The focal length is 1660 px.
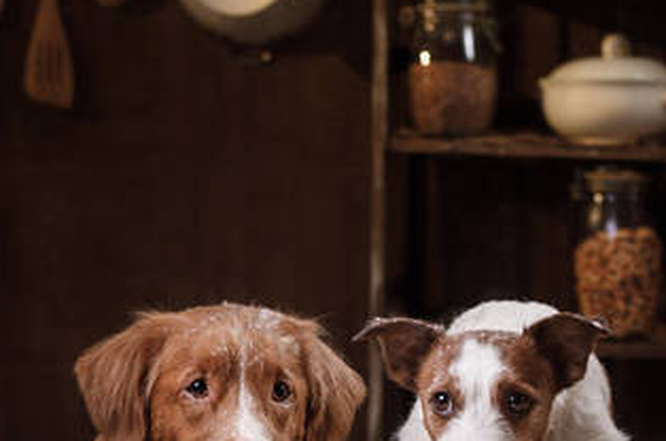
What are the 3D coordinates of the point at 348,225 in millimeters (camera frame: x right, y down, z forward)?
(38, 13, 3966)

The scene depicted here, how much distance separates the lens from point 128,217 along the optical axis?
3.92m

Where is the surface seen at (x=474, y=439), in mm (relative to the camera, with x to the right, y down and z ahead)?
(143, 222, 1680)

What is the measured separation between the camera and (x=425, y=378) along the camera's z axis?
1750mm

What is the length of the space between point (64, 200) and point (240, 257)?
17.3 inches

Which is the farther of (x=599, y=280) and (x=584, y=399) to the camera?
(x=599, y=280)

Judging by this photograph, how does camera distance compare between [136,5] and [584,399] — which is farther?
[136,5]

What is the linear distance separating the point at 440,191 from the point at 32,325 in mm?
1019

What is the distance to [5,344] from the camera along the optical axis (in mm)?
3918

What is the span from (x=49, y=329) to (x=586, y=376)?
223 centimetres

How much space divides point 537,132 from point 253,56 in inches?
26.9

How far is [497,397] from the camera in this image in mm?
1700

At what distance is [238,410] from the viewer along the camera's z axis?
1.77m

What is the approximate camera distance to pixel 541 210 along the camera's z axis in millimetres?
3923

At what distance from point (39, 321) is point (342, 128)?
0.86m

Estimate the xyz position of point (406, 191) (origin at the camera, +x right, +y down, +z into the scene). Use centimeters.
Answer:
(17, -7, 389)

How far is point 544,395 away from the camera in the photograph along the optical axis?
1.72 m

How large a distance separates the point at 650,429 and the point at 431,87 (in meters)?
1.05

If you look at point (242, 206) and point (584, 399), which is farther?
point (242, 206)

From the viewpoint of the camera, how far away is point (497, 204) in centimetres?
393

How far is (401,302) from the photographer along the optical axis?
387 cm
